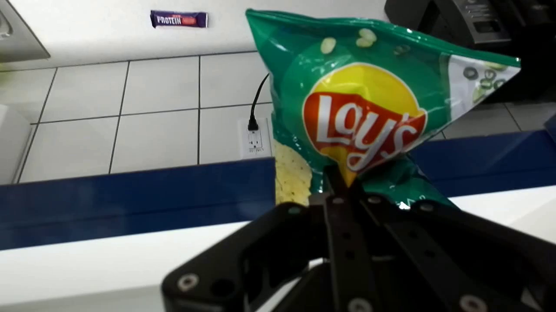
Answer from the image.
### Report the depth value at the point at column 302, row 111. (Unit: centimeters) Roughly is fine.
14

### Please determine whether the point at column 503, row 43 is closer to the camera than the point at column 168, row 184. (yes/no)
No

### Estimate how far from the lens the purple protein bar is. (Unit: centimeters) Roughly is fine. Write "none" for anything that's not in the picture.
83

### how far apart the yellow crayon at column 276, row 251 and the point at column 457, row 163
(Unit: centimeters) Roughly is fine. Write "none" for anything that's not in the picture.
none

